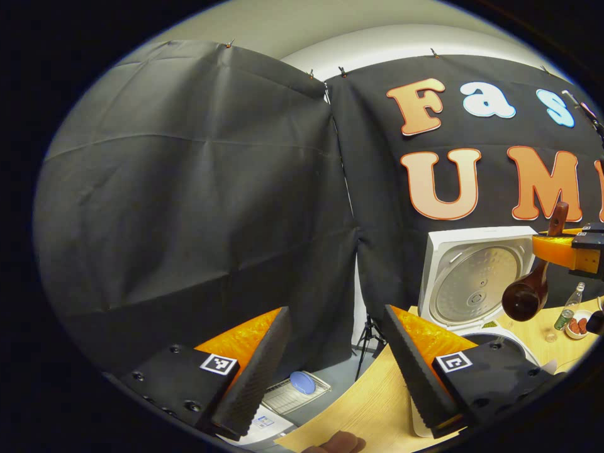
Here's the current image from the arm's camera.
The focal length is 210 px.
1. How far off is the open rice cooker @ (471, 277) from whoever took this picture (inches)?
About 9.4 in.
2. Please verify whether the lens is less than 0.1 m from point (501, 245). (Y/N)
N.
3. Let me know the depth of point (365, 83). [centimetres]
About 80.5 cm.
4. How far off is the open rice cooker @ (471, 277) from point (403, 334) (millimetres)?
About 270 mm.
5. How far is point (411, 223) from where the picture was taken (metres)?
About 0.787 m.
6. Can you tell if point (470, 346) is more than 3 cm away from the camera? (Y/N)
Y.
